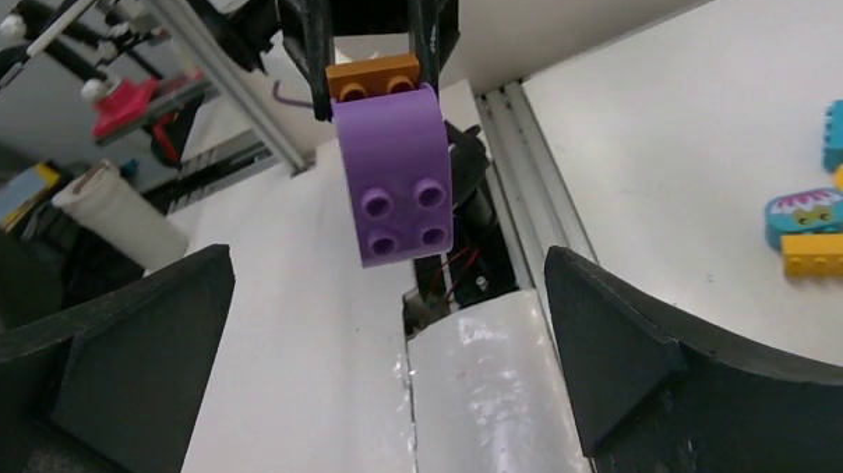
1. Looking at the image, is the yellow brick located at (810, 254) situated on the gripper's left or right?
right
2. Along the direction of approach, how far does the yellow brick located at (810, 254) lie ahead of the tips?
15.9cm
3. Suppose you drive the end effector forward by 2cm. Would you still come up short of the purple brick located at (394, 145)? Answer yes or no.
yes
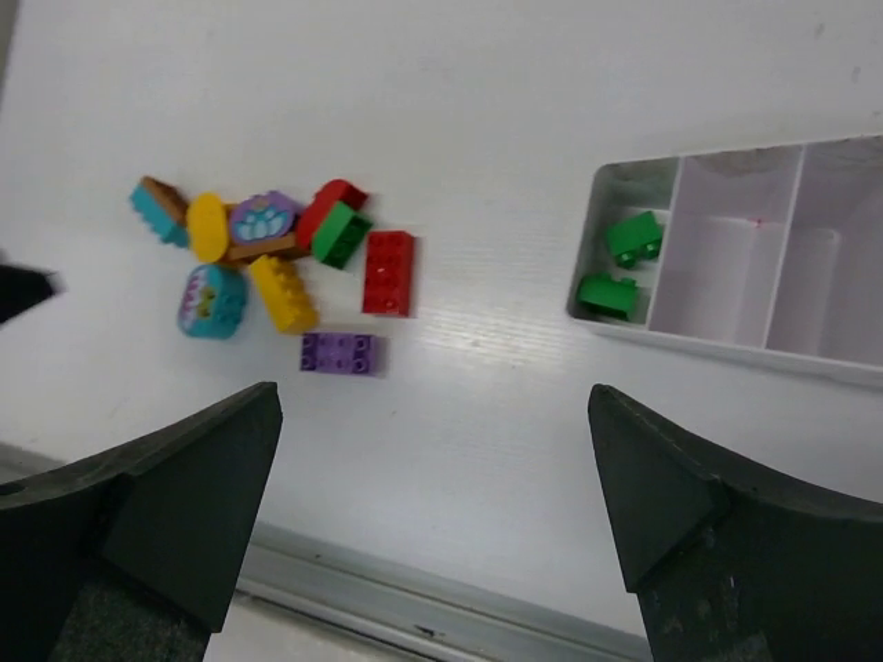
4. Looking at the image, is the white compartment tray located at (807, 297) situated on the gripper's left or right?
right
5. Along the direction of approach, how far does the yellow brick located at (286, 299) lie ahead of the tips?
20.4cm
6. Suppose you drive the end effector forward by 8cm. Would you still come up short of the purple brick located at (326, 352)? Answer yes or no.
yes
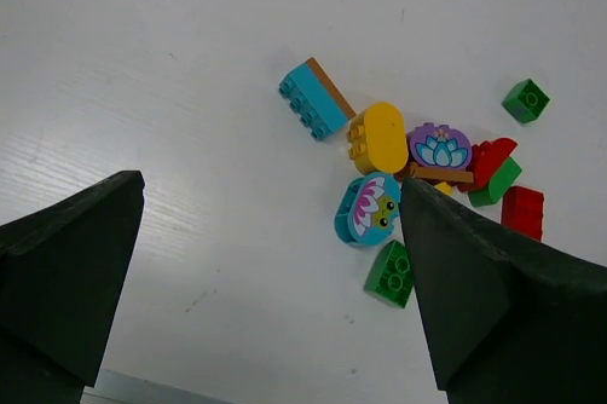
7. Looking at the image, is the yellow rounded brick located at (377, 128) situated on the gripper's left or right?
right
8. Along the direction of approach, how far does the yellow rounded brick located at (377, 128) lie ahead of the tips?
17.9cm
